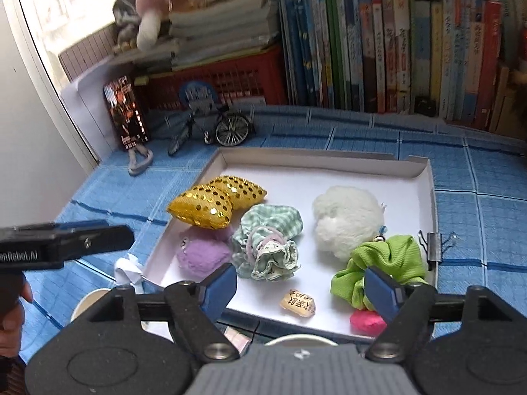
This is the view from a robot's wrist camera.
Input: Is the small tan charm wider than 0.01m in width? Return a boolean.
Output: true
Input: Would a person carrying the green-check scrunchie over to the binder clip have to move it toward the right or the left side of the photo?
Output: right
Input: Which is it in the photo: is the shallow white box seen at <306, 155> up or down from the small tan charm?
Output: up
